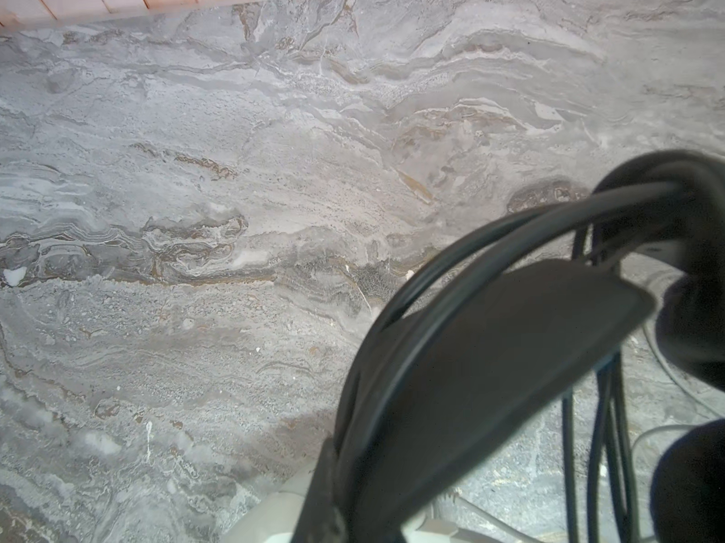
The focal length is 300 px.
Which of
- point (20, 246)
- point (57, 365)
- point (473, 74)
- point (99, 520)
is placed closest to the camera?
point (99, 520)

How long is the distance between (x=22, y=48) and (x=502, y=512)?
691 millimetres

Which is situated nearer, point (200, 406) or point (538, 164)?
point (200, 406)

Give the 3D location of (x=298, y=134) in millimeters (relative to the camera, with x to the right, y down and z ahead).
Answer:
(-73, -143, 341)

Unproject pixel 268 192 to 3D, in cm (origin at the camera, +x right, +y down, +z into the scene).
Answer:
(-10.0, -7.7, 31.9)

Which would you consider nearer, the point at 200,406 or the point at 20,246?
the point at 200,406

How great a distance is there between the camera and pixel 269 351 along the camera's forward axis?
0.275 meters

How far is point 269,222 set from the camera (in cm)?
31.0

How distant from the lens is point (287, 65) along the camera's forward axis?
367mm

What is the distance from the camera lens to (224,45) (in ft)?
1.213

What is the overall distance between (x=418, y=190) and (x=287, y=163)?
0.473ft

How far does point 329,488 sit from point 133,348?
0.285 meters

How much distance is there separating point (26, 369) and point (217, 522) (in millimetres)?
216

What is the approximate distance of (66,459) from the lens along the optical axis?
23.9 cm

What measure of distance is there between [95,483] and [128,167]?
0.282 meters

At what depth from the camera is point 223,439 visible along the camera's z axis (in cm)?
25.3

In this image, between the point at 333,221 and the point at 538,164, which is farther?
the point at 538,164

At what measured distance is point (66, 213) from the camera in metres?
0.298

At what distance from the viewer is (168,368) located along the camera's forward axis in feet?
0.869

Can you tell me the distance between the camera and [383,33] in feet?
1.281

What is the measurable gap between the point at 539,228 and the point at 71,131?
463 mm

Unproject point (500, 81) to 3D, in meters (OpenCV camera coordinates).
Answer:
(0.164, -0.213, 0.381)

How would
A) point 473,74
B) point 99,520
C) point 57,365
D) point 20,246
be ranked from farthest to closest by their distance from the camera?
point 473,74 > point 20,246 > point 57,365 > point 99,520
